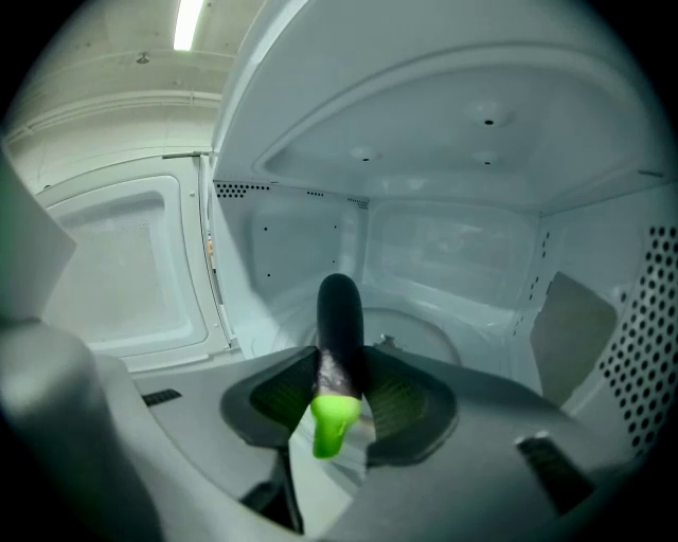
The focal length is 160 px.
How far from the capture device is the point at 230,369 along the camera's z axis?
54mm

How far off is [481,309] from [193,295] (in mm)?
396

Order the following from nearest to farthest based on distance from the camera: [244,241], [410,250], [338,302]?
[338,302] < [244,241] < [410,250]

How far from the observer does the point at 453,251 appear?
0.223m

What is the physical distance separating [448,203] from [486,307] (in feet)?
0.569

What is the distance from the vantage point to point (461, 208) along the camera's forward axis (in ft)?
0.656

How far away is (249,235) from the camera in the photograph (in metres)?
0.167

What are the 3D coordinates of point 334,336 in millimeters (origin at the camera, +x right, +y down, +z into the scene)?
(-3, 46, 104)

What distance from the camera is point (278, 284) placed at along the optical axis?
216mm

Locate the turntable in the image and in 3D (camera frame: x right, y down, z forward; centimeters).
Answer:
(430, 337), at (11.7, 8.7, 18.0)

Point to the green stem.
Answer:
[334,421]

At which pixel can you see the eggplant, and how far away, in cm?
(340, 312), 11.5 cm

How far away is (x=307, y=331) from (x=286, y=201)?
168 millimetres

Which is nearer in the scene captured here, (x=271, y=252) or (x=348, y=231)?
(x=271, y=252)

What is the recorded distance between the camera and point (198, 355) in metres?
0.157

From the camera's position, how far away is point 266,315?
0.204m

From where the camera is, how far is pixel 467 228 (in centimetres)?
20.1

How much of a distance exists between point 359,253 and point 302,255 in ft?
0.419

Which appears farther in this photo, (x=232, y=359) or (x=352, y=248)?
(x=352, y=248)

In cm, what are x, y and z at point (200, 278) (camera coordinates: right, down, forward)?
(-15.3, 1.1, 14.5)
